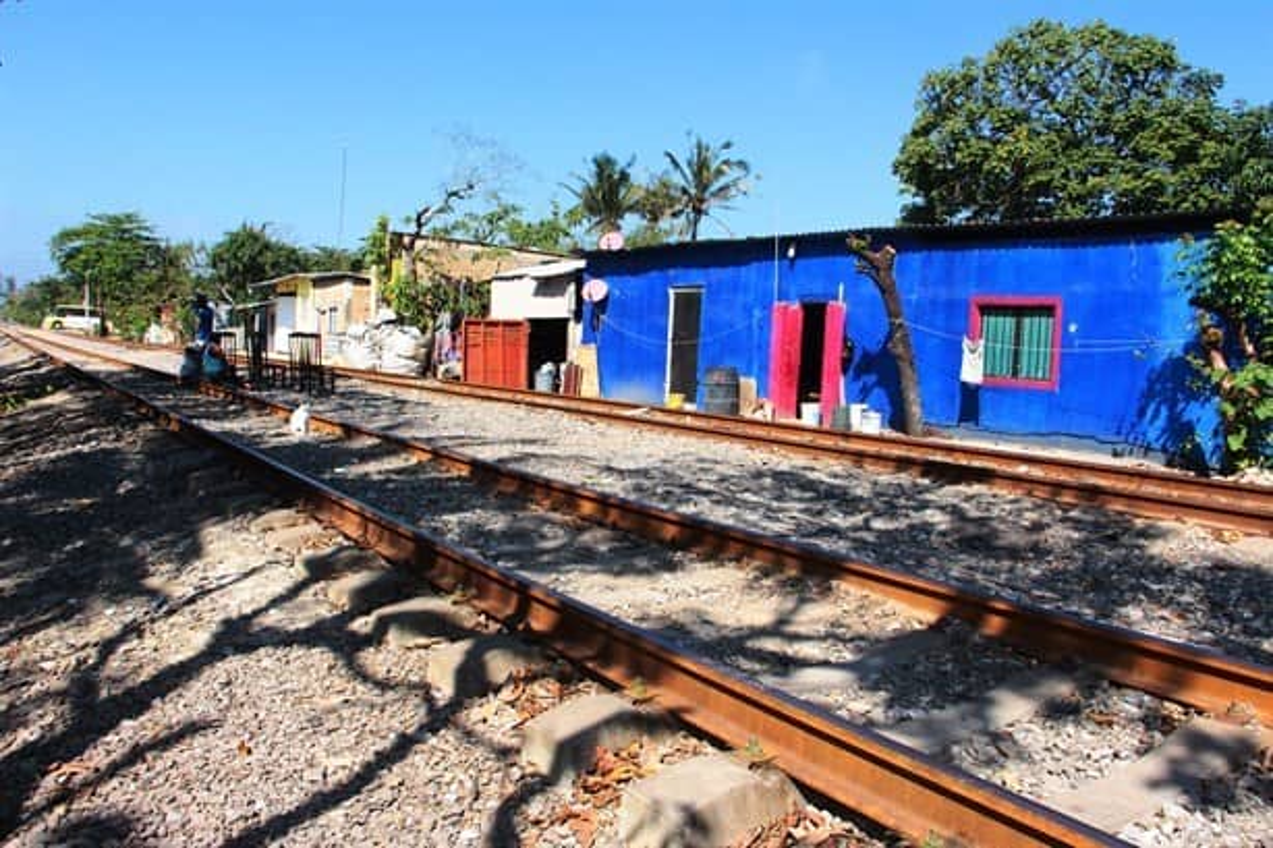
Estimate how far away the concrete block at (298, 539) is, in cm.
660.2
